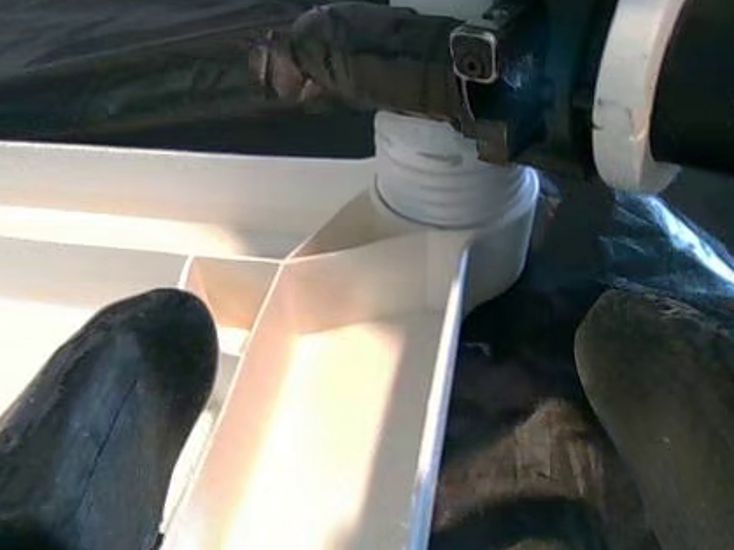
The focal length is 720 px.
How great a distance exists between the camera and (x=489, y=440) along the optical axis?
0.207 m

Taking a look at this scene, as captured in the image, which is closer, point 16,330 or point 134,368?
point 134,368

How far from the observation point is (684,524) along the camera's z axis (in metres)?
0.082

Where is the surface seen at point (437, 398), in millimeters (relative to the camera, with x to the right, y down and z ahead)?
(17, 31, 182)

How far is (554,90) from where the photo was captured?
6.58 inches

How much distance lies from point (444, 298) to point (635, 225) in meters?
0.084

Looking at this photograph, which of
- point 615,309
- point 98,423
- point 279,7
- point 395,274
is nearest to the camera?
point 98,423

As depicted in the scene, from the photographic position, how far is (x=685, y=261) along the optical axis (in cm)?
25.1

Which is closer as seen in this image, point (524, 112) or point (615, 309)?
point (615, 309)

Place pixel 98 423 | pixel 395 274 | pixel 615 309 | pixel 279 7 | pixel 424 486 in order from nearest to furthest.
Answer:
pixel 98 423 → pixel 615 309 → pixel 424 486 → pixel 395 274 → pixel 279 7

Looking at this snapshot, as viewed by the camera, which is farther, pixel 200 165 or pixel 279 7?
pixel 279 7

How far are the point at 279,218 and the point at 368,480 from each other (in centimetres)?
10.7

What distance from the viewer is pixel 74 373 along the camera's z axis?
2.79 inches

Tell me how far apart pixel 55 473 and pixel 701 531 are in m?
0.065

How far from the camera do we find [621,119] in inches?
6.08

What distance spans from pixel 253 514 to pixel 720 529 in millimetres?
143

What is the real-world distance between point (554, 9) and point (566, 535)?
0.127 meters

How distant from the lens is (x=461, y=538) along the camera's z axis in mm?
187

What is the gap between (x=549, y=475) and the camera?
19.5 cm

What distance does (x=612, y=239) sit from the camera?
260 mm

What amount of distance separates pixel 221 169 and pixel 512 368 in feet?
0.402

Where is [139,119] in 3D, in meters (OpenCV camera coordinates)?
(-0.108, -0.074, 0.332)

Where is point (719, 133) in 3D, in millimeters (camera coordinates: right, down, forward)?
(71, -29, 146)
